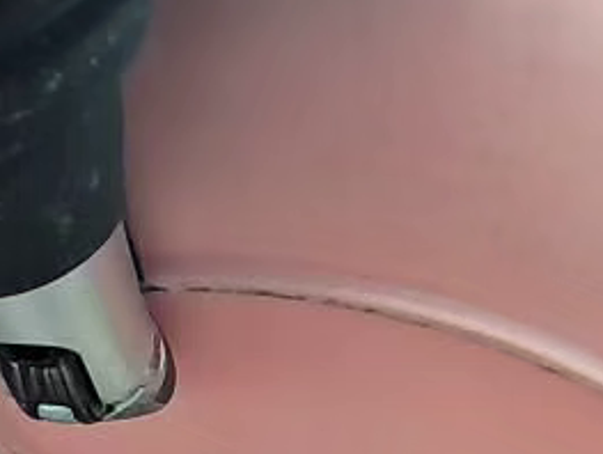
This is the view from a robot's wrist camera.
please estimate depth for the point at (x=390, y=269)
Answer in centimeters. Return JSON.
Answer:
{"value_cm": 8.4}
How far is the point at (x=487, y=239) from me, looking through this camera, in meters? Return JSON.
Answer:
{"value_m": 0.083}
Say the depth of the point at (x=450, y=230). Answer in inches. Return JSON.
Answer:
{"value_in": 3.3}
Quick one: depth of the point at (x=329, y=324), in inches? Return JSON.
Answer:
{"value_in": 3.6}
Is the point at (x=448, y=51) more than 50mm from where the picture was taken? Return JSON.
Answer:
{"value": true}
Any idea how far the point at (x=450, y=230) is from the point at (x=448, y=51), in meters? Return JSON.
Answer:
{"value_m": 0.019}
